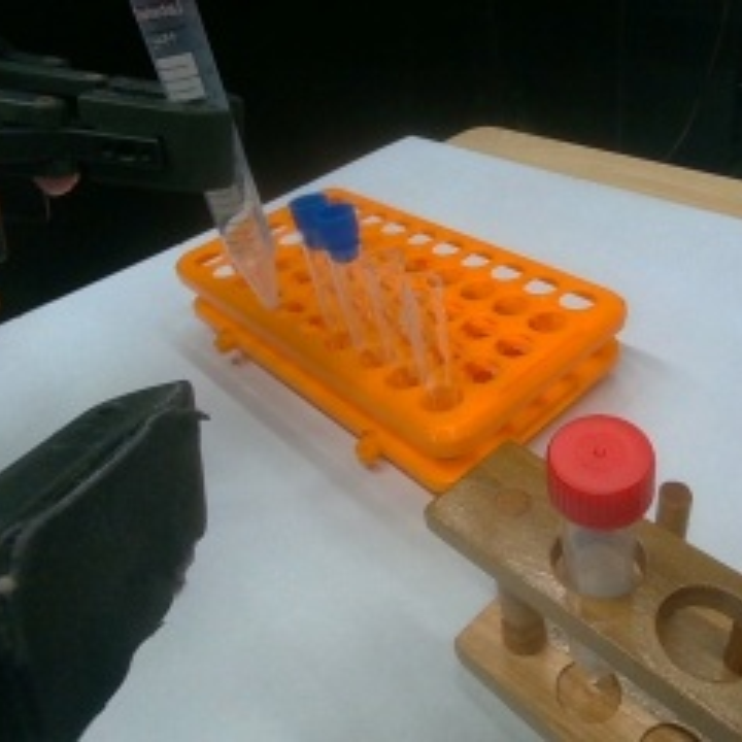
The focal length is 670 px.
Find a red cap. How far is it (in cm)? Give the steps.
Location: (598, 449)
Edges: (601, 415), (601, 527)
Apparent size = 527 - 415 = 112 px
Physical size ≈ 2.2 cm
Distance from the camera = focal length * physical size / apparent size = 670 * 2.2 / 112 = 13.2 cm
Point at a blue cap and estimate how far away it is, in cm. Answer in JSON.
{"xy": [335, 221], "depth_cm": 25.5}
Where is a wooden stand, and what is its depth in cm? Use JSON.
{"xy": [737, 694], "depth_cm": 13.5}
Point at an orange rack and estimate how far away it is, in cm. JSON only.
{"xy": [530, 323], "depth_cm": 31.2}
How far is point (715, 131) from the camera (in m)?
1.547
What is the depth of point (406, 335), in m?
0.269
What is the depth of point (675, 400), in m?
0.327
